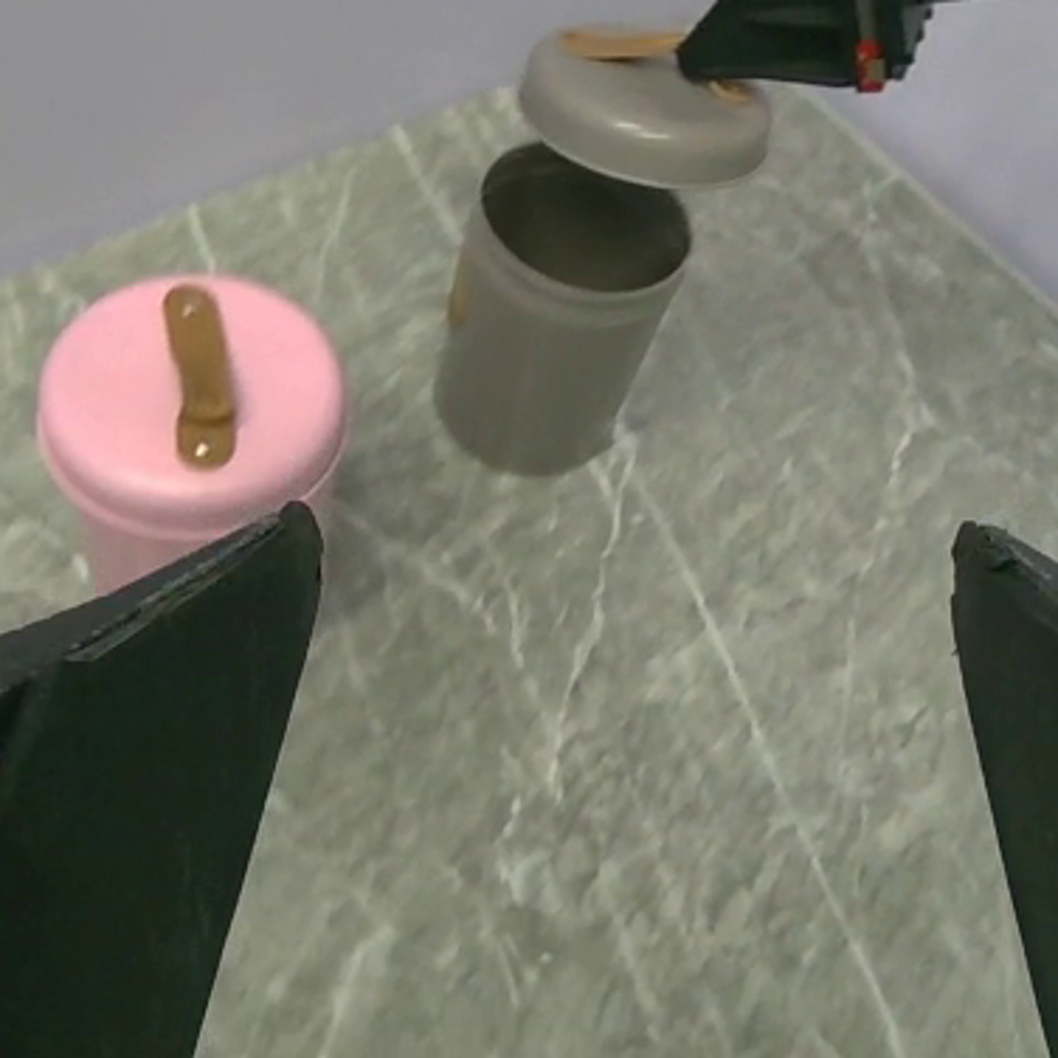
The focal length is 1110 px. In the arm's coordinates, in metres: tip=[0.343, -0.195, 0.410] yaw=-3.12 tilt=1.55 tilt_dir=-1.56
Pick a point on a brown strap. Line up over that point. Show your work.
Brown strap: pixel (195, 327)
Spot straight below the gripper: (390, 1025)
Gap right in the image ≈ -0.121 m
Gap up in the image ≈ 0.201 m
Image right, in the arm's axes = (cos(yaw), sin(yaw)) = (cos(-3.12), sin(-3.12)) = (-1.000, -0.022)
Image up, in the arm's axes = (-sin(yaw), cos(yaw)) = (0.022, -1.000)
Move = gap right × image right + gap up × image up = -0.121 × (-1.000, -0.022) + 0.201 × (0.022, -1.000) = (0.125, -0.198) m
New position = tip + move = (0.343, -0.195) + (0.125, -0.198) = (0.468, -0.393) m
Distance to move = √(0.125² + (-0.198)²) = 0.234 m
Lined up before the move (within 0.02 m)? 0.234 ≥ 0.02, so no
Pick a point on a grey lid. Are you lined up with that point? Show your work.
Grey lid: pixel (634, 122)
Spot straight below the gripper: (390, 1025)
Gap right in the image ≈ 0.027 m
Gap up in the image ≈ 0.281 m
Image right, in the arm's axes = (cos(yaw), sin(yaw)) = (cos(-3.12), sin(-3.12)) = (-1.000, -0.022)
Image up, in the arm's axes = (-sin(yaw), cos(yaw)) = (0.022, -1.000)
Move = gap right × image right + gap up × image up = 0.027 × (-1.000, -0.022) + 0.281 × (0.022, -1.000) = (-0.021, -0.282) m
New position = tip + move = (0.343, -0.195) + (-0.021, -0.282) = (0.322, -0.477) m
Distance to move = √((-0.021)² + (-0.282)²) = 0.283 m
Lined up (within 0.02 m)? 0.283 ≥ 0.02, so no
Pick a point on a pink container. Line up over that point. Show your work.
Pink container: pixel (108, 398)
Spot straight below the gripper: (390, 1025)
Gap right in the image ≈ -0.141 m
Gap up in the image ≈ 0.165 m
Image right, in the arm's axes = (cos(yaw), sin(yaw)) = (cos(-3.12), sin(-3.12)) = (-1.000, -0.022)
Image up, in the arm's axes = (-sin(yaw), cos(yaw)) = (0.022, -1.000)
Move = gap right × image right + gap up × image up = -0.141 × (-1.000, -0.022) + 0.165 × (0.022, -1.000) = (0.145, -0.162) m
New position = tip + move = (0.343, -0.195) + (0.145, -0.162) = (0.488, -0.357) m
Distance to move = √(0.145² + (-0.162)²) = 0.217 m
Lined up before the move (within 0.02 m)? 0.217 ≥ 0.02, so no
